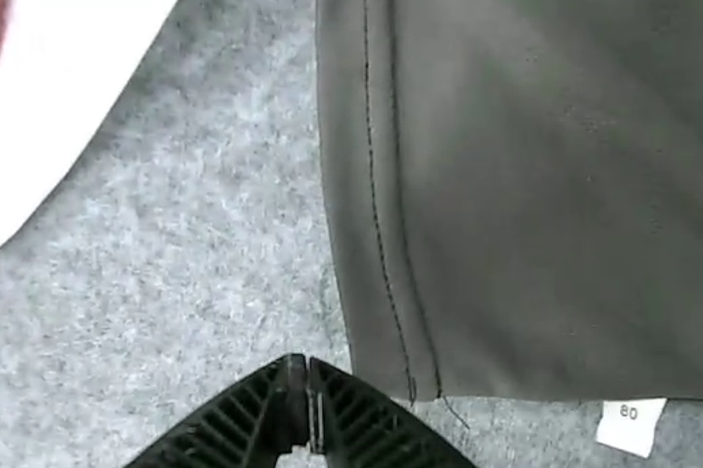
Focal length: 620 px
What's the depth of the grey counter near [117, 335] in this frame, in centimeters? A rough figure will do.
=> 16 centimeters.
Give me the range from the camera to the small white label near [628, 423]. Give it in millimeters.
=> 166 millimeters.
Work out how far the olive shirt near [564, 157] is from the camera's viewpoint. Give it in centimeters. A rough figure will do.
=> 15 centimeters.
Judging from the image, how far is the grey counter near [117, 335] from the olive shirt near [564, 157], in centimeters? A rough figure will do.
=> 12 centimeters.
